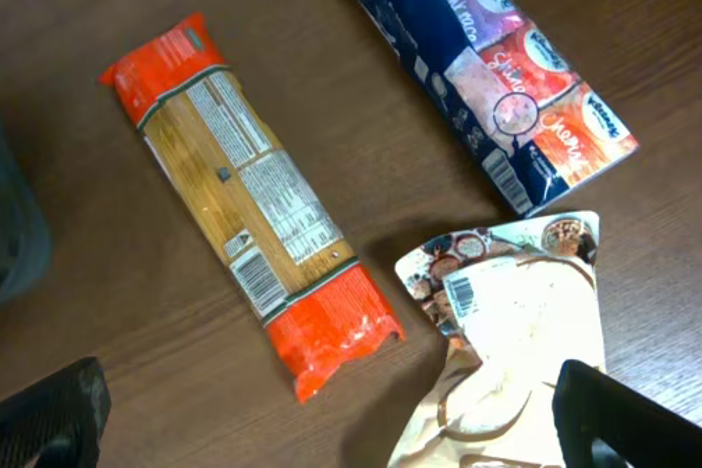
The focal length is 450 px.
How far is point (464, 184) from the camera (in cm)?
34.3
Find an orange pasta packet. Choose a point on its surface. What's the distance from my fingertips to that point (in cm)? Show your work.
Where the fingertips would meet: pixel (330, 382), depth ≈ 9.5 cm
Orange pasta packet: pixel (322, 308), depth ≈ 30.5 cm
Forward = object depth - fingertip depth = 30.5 - 9.5 = 21.0 cm
Right of the fingertips ≈ -0.6 cm
Down from the fingertips ≈ 2.7 cm
Distance = sqrt(forward^2 + right^2 + down^2) = sqrt(21.0^2 + (-0.6)^2 + 2.7^2) = 21.2 cm
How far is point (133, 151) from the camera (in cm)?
37.5
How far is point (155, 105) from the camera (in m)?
0.344
